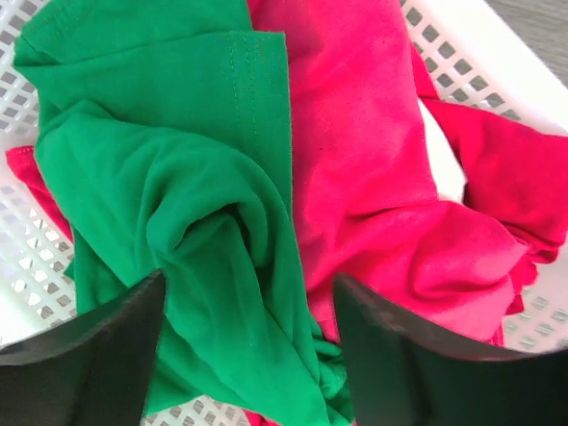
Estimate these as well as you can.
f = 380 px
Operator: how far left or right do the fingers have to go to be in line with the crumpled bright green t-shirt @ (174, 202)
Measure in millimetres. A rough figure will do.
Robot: Maybe 24 millimetres to the left.
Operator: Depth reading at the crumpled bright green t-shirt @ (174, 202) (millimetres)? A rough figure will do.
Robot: Roughly 122 millimetres from the viewpoint.
